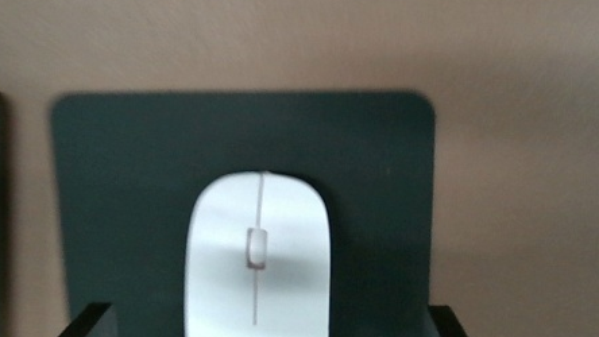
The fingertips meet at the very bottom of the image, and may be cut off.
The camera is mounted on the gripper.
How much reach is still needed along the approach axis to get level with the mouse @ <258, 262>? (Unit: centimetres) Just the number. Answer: 4.7
